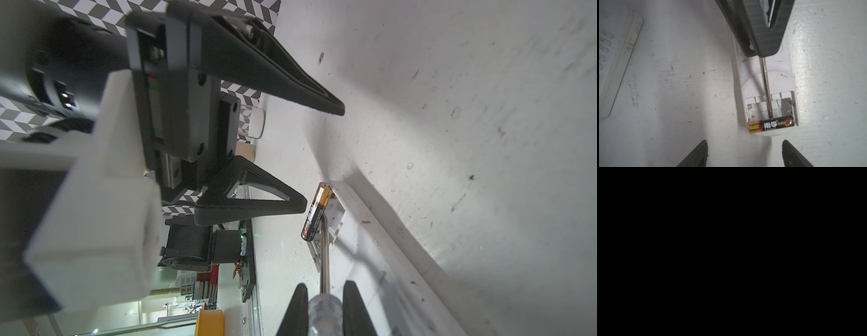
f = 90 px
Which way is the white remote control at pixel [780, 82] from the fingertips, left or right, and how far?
Right: 4.1 cm
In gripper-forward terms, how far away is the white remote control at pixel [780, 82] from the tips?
About 2.9 cm
